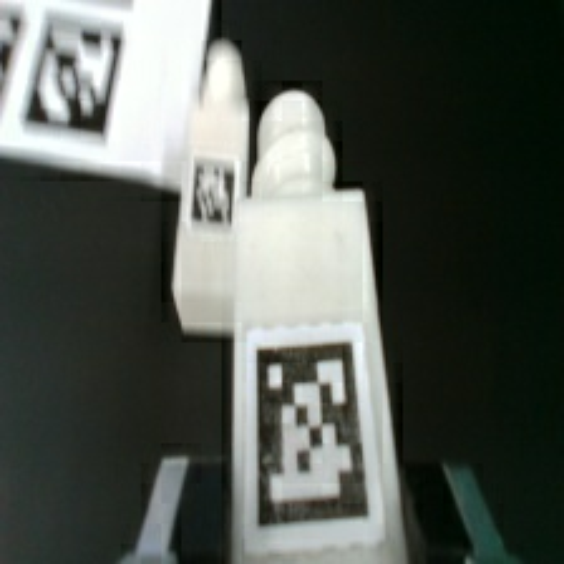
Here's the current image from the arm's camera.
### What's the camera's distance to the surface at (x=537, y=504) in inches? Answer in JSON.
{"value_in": 7.9}

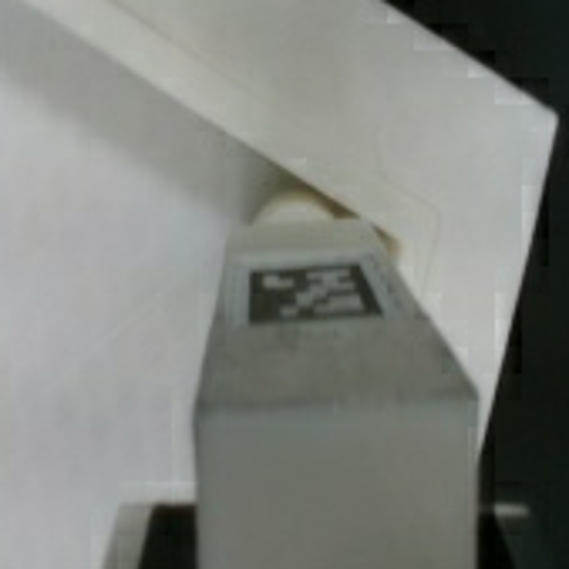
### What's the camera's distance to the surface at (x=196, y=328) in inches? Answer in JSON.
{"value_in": 5.9}

